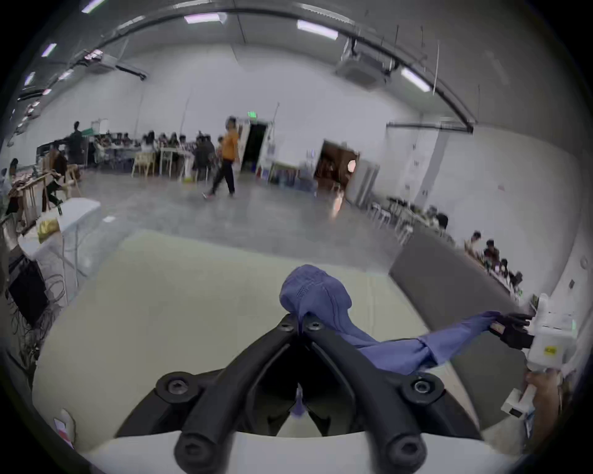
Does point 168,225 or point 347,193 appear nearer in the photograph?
point 168,225

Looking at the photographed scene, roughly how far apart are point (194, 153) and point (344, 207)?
183.36 inches

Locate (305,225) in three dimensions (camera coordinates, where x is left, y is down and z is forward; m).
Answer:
(-0.156, -0.233, 3.248)

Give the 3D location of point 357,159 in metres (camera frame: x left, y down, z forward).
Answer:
(-2.470, -3.167, 6.421)

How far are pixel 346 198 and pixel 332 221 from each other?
3318 millimetres

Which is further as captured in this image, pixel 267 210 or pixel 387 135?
pixel 387 135

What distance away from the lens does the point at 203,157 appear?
3.58 meters

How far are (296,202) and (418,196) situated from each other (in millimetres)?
5352

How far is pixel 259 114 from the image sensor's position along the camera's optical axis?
5.14 m

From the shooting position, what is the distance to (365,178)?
5.90 meters

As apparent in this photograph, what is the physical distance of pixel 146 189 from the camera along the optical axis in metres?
2.73

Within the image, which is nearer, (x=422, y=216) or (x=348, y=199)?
(x=422, y=216)

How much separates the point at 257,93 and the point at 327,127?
2852 mm

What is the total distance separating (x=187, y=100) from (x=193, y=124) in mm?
1067

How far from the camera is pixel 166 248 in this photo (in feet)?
2.89

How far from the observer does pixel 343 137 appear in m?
5.87

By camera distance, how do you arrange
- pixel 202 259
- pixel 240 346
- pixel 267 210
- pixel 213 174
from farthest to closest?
1. pixel 213 174
2. pixel 267 210
3. pixel 202 259
4. pixel 240 346

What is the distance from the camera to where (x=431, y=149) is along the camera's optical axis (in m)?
5.25

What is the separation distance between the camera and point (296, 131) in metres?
5.61

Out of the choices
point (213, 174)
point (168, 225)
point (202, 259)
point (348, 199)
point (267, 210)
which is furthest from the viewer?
point (348, 199)

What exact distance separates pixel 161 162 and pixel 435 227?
25.063 ft

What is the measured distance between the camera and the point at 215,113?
15.898ft

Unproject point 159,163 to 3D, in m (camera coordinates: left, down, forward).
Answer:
(3.954, -2.151, 3.755)
